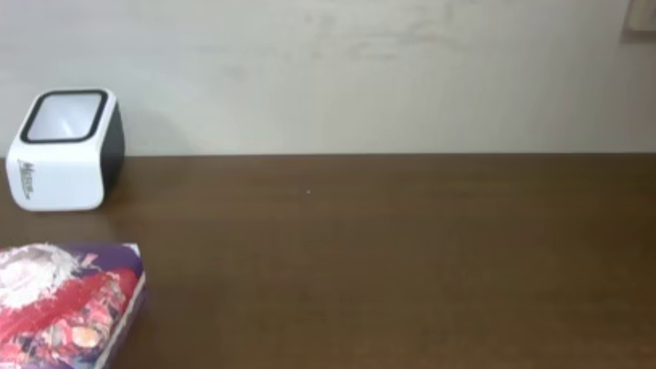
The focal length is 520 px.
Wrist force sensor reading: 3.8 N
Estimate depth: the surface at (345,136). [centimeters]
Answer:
63 cm
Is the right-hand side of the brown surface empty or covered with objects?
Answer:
The right-hand side of the brown surface is empty.
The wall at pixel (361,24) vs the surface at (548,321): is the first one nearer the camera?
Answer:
Nope
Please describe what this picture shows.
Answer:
The picture shows a mostly bare dark brown surface against a pale wall, with a white and black device and a colourful printed item at the left side.
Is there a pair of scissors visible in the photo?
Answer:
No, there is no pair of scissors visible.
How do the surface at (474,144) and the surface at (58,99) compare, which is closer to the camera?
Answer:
The surface at (58,99)
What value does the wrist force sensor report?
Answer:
3.8 N
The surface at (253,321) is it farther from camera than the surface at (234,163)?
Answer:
Nope
